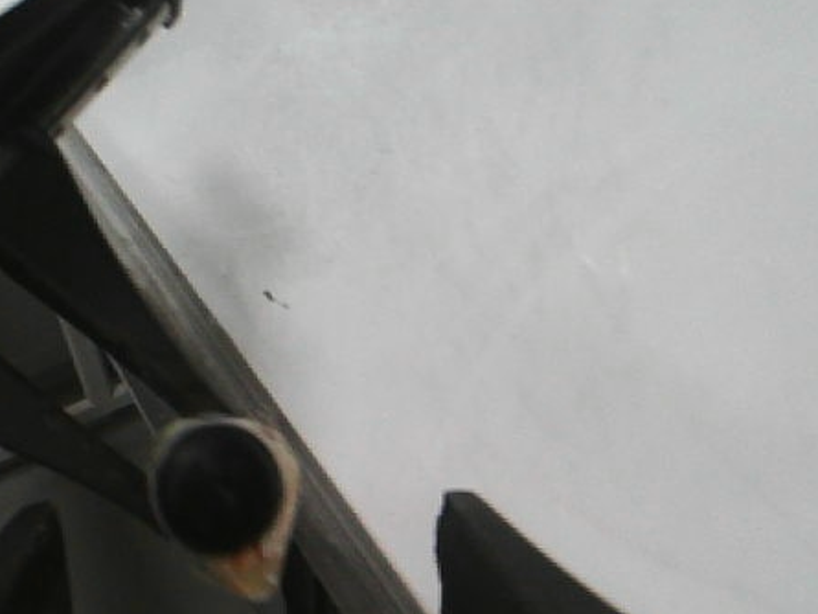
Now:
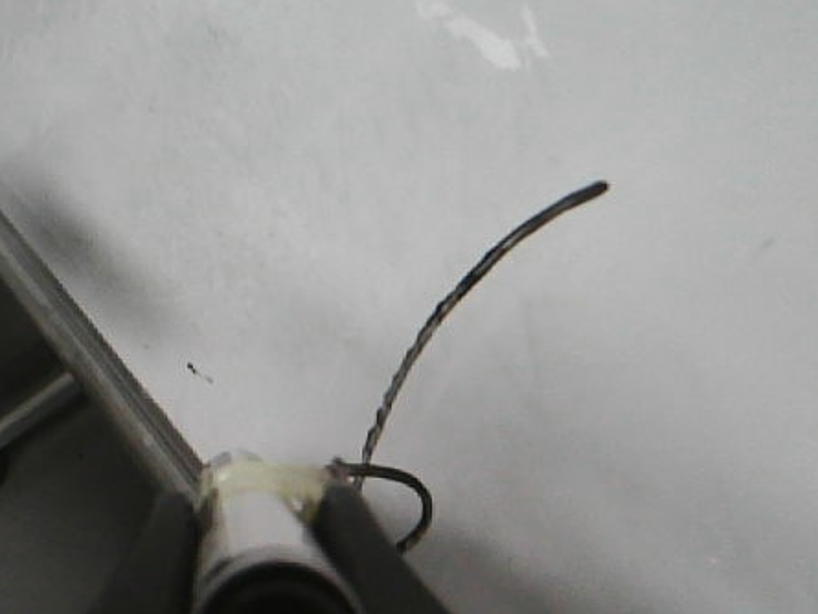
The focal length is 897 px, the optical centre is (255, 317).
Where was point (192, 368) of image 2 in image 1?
[268, 295]
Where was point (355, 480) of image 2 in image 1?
moved
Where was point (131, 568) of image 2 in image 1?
on the gripper
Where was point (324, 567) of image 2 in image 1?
on the gripper
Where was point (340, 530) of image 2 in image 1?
on the gripper
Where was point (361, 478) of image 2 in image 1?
moved
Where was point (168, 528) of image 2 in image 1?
on the gripper
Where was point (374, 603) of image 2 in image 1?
on the gripper
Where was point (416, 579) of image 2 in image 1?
on the gripper
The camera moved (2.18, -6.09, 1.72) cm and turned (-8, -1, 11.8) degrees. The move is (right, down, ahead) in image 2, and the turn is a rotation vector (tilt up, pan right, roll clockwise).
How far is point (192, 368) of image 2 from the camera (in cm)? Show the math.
Match in image 1: (268, 295)
Lens distortion: small
Corrected for the turn = (268, 295) rotated by (8, 1, -11.8) degrees = (266, 165)
Shift in y = 165 - 368 = -203 px
Pixels from centre = 165 - 317 = -152 px
Depth = (focal length · move down - pixels from centre · move ahead) / shift = (897 · (-6.09) - (-152) · 1.72) / (-203) = (-5462.73 - (-261.44)) / (-203) = -5201.29 / (-203) = 25.6 cm
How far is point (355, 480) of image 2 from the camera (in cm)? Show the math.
Match in image 1: it moved, so can't triangulate
Depth by eye ≈ 21.5 cm
